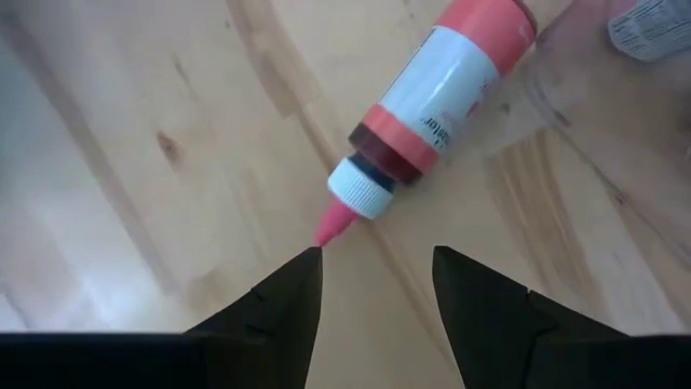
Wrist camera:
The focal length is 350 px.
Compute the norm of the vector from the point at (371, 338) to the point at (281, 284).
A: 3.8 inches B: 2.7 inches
A
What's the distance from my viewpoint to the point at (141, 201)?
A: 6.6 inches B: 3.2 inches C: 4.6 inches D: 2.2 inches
A
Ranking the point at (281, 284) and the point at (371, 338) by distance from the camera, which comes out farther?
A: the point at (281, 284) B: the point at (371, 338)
B
